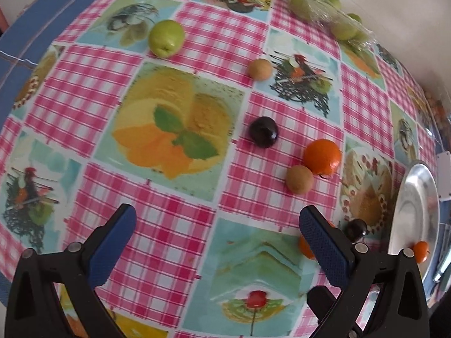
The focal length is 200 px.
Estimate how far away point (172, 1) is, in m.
0.22
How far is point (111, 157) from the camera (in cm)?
15.3
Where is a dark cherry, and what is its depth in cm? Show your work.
Position in the image: (263, 131)
Edge pixels: (255, 120), (273, 144)
Apparent size = √((273 − 255)² + (144 − 120)²) = 30 px
Real size ≈ 2.6 cm
Depth = focal length × real size / apparent size = 200 × 2.6 / 30 = 17.3 cm
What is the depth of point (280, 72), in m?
0.21
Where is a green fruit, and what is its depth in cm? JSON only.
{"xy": [167, 36], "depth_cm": 16.3}
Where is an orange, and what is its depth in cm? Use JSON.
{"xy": [321, 155], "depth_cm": 15.1}
